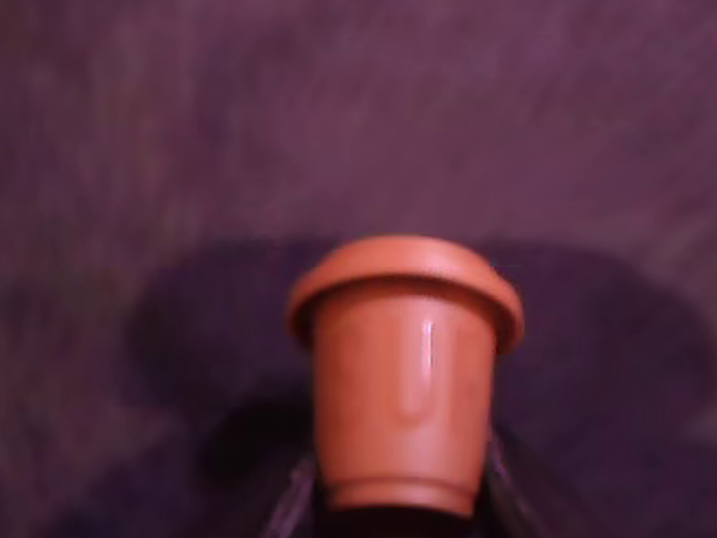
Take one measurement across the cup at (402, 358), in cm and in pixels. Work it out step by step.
Physical size ≈ 3.2 cm
Opposite edges: (395, 507), (409, 236)
Size in pixels = √((409 - 395)² + (507 - 236)²) = 271 px
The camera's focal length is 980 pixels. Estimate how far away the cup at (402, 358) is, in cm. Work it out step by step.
Depth = focal length × physical size / size in pixels = 980 × 3.2 / 271 = 11.6 cm
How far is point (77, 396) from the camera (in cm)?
13.9
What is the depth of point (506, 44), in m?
0.202
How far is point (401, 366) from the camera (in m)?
0.114
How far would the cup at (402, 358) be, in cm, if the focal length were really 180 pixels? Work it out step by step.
Depth = focal length × physical size / size in pixels = 180 × 3.2 / 271 = 2.1 cm
